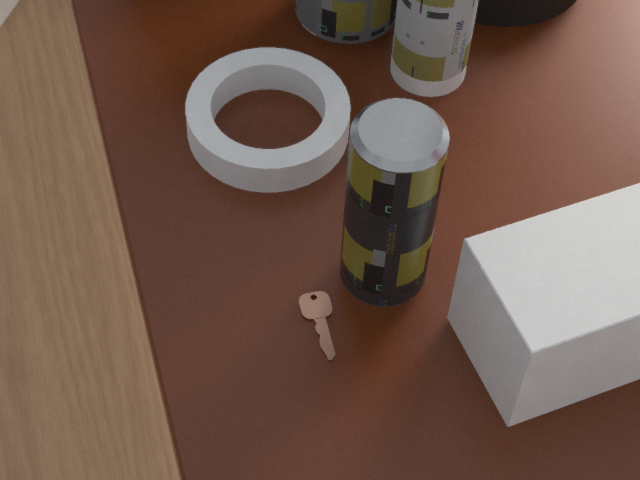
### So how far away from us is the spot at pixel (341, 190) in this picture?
The camera is 78.4 centimeters from the spot at pixel (341, 190).

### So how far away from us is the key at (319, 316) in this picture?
The camera is 72.2 centimeters from the key at (319, 316).

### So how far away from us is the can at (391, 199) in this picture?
The camera is 64.3 centimeters from the can at (391, 199).

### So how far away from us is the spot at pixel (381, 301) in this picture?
The camera is 72.1 centimeters from the spot at pixel (381, 301).

